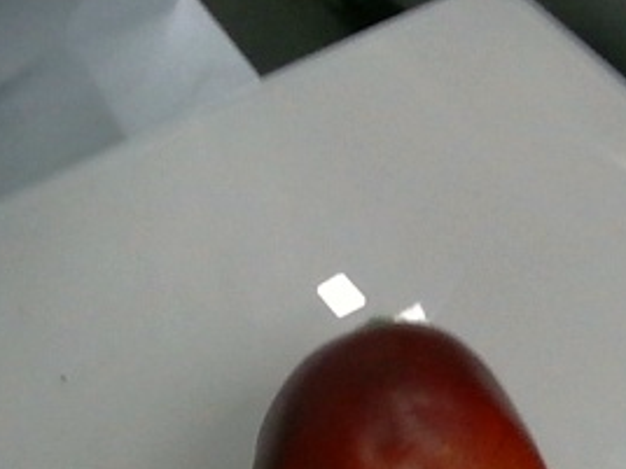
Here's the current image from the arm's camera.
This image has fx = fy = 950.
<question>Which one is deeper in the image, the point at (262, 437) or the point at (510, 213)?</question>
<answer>the point at (510, 213)</answer>
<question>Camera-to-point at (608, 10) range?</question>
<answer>roughly 0.312 metres</answer>
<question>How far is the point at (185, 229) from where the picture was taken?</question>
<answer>roughly 0.276 metres</answer>
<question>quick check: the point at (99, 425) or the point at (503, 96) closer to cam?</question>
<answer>the point at (99, 425)</answer>
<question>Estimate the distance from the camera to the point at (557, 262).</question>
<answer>roughly 0.266 metres</answer>
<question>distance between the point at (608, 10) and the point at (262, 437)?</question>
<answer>roughly 0.201 metres</answer>
